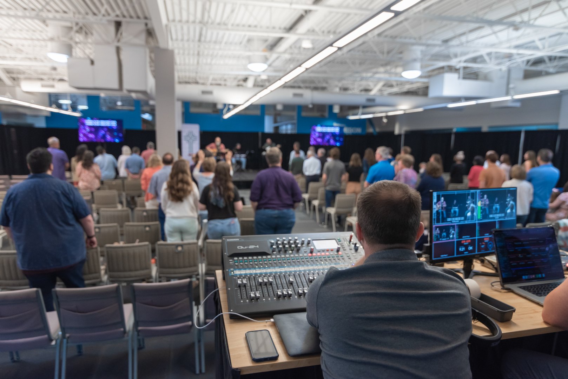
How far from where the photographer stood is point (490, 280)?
1860 millimetres

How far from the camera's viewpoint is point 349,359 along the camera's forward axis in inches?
38.1

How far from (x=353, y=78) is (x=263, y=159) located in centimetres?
568

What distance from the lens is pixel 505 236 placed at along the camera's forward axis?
67.2 inches

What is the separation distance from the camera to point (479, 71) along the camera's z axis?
1067 centimetres

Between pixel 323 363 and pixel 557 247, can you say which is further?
pixel 557 247

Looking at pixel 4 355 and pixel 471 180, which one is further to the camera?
pixel 471 180

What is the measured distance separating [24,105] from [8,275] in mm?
12557

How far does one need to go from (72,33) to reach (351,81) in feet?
30.7

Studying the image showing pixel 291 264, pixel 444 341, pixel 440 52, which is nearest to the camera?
pixel 444 341

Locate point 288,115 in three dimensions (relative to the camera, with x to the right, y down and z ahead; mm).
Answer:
(208, -3794, 17359)

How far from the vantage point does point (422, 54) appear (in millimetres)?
8555

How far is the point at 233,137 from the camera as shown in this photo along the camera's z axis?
1590cm

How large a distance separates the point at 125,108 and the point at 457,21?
1363cm

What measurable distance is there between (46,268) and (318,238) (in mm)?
2078

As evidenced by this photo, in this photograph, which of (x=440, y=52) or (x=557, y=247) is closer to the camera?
(x=557, y=247)

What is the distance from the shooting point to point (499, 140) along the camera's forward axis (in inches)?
415

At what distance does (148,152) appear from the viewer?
8.34 meters

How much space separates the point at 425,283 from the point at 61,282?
10.8 ft

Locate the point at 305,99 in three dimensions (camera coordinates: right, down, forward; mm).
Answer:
(802, -3306, 12305)

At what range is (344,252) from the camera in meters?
1.76

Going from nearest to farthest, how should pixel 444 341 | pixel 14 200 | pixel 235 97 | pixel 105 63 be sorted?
pixel 444 341
pixel 14 200
pixel 105 63
pixel 235 97

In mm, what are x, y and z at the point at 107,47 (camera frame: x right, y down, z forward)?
(-3340, -2700, 6383)
